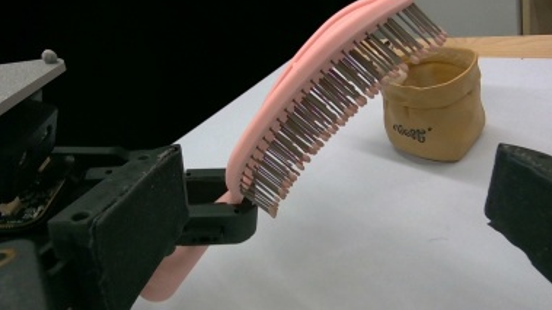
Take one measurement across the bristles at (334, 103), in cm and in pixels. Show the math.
Real size ≈ 10.7 cm
Edges: (246, 195), (422, 14)
Apparent size = √((422 − 246)² + (195 − 14)²) = 252 px
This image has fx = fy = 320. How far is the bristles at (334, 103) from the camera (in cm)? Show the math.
Depth = focal length × real size / apparent size = 320 × 10.7 / 252 = 13.6 cm
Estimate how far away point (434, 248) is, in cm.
21.3
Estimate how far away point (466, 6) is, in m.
1.339
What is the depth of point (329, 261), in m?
0.236
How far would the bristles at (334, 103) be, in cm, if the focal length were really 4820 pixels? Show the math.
Depth = focal length × real size / apparent size = 4820 × 10.7 / 252 = 204.7 cm
